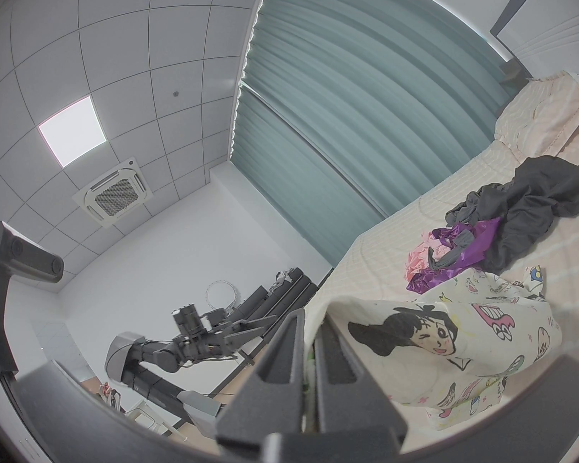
Point (328,228) is at a depth of 2.7m.
Of point (276,229) and point (344,224), the camera is farther from point (276,229).
From where the picture was taken, point (283,195) is about 3.0m away.
The distance of point (344,224) from point (276,229) is about 1.2m.
The camera is separated from point (328,260) by 3.3m.
In the depth comparison of point (228,229) and point (374,83), the closer one is point (374,83).
The vector from point (283,195) to point (328,228) has a length of 0.9m.
